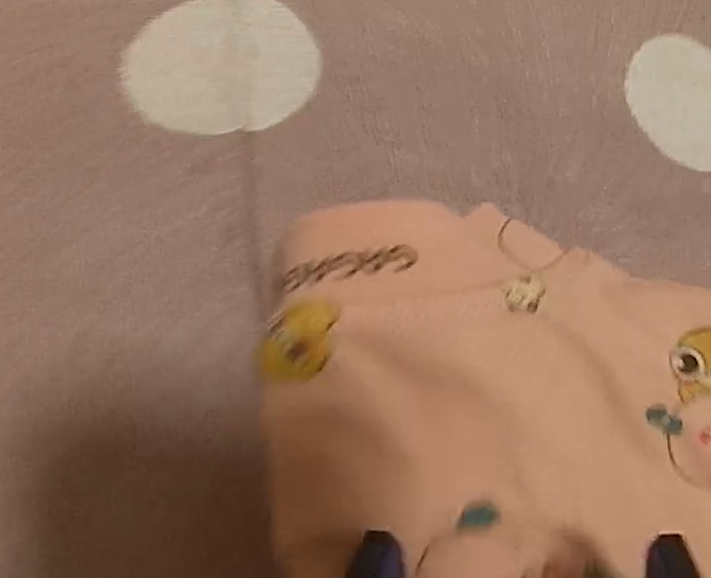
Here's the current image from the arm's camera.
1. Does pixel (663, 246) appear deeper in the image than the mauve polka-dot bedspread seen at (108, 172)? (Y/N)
Y
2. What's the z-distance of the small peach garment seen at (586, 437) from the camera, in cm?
Around 13.9 cm.
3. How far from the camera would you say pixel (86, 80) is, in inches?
It's about 7.4 in away.
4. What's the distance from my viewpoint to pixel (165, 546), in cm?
Maybe 12.8 cm.
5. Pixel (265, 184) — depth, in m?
Close to 0.185 m.
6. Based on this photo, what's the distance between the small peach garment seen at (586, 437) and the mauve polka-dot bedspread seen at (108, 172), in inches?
Roughly 5.7 in.
